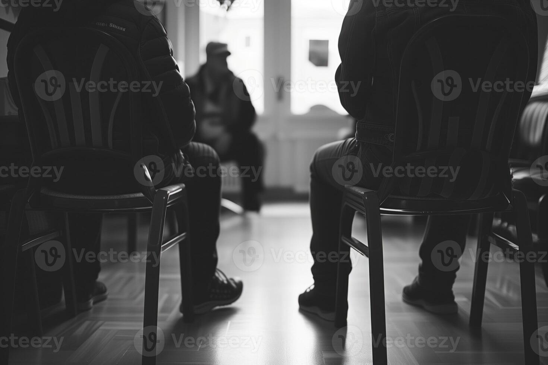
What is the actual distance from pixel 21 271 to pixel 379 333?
1040mm

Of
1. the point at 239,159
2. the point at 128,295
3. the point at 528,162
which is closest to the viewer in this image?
the point at 128,295

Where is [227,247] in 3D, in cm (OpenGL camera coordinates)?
(-27, -37, -229)

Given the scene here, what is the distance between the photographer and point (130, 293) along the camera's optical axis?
61.9 inches

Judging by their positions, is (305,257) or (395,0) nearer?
(395,0)

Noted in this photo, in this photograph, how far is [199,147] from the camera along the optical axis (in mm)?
1368

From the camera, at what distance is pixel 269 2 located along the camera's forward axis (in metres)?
4.29

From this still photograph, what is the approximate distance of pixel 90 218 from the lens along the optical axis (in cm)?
139

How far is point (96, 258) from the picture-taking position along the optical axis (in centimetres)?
140

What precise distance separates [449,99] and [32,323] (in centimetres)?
131

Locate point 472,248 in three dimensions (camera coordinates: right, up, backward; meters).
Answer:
(1.12, -0.37, -2.26)

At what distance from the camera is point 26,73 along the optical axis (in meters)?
0.96

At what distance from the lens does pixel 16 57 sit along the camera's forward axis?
0.93 m

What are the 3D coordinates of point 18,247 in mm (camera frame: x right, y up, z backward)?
(-642, -162, -1009)

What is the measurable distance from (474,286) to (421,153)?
0.58 meters

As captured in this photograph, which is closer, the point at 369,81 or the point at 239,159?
the point at 369,81

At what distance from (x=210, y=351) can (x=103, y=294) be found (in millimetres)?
617

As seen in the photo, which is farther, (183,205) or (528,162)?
(528,162)

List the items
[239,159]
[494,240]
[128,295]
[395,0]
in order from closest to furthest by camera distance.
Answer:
[395,0] < [494,240] < [128,295] < [239,159]

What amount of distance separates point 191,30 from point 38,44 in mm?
3670

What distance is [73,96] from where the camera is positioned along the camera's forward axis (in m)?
0.97

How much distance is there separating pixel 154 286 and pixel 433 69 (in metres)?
0.82

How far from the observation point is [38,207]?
3.42 feet
